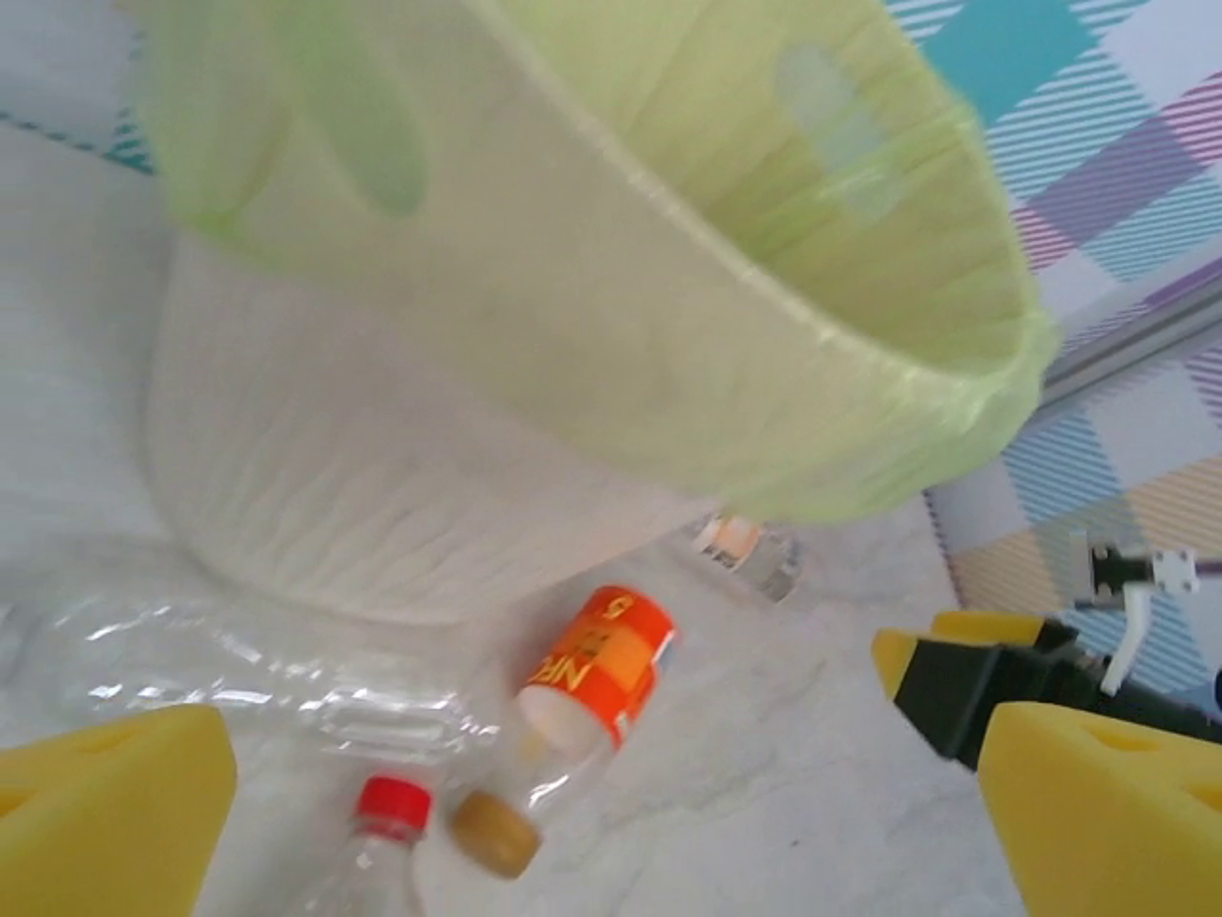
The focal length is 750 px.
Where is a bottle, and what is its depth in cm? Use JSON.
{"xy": [587, 692], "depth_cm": 36.7}
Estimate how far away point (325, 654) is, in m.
0.355
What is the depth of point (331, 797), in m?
0.330
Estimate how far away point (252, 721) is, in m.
0.325
